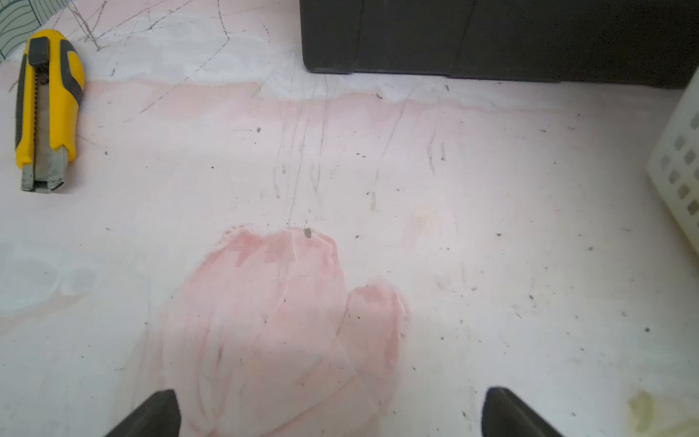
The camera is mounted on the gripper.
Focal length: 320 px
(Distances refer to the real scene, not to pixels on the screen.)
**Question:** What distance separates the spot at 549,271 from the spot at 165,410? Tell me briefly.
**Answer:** About 18cm, straight-line.

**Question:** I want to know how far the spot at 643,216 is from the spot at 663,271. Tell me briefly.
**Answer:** My estimate is 3cm.

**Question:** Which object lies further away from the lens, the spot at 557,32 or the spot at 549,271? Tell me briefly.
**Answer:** That would be the spot at 557,32.

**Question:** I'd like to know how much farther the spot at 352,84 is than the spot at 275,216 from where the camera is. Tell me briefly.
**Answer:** 7cm behind.

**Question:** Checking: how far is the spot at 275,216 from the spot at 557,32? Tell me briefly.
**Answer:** 23cm

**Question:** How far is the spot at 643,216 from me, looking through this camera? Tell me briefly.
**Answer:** Looks like 20cm.

